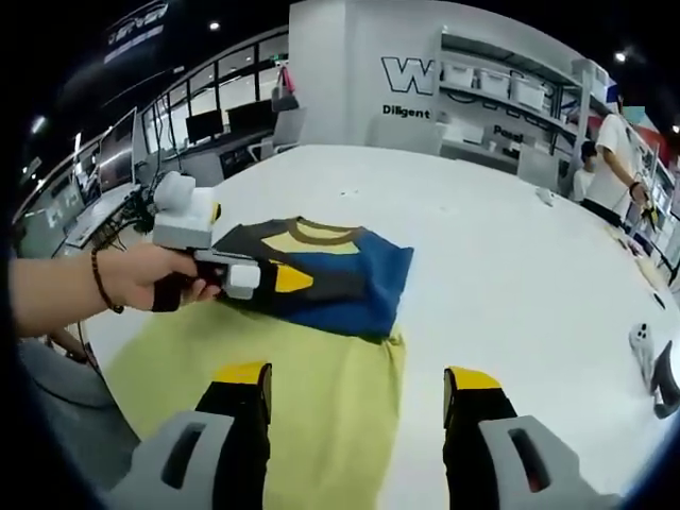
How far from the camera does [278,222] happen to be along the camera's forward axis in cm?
40.4

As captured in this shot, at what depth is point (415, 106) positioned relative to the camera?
2001mm

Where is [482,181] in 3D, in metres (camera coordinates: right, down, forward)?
(0.466, -0.302, 0.663)

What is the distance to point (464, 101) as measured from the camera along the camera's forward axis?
1754 mm

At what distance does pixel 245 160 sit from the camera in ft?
6.478

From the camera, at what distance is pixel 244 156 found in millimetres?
1941

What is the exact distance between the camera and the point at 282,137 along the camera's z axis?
1899 mm

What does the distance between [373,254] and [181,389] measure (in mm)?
312

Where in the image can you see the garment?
(318, 278)

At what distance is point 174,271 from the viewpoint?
6.48 inches

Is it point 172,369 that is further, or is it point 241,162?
point 241,162

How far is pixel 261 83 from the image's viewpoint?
2512 mm

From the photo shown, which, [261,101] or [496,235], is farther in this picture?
[261,101]

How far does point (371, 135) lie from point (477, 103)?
1.728 metres

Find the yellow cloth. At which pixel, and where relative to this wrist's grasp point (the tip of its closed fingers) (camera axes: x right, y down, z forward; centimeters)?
[308, 393], offset (-5.2, 6.3, 5.3)

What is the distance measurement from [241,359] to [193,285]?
92 mm

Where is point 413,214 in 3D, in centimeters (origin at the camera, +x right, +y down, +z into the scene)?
(12.6, -10.5, 43.9)

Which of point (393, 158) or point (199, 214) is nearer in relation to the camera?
point (199, 214)

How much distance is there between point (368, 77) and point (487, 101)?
54.49 inches
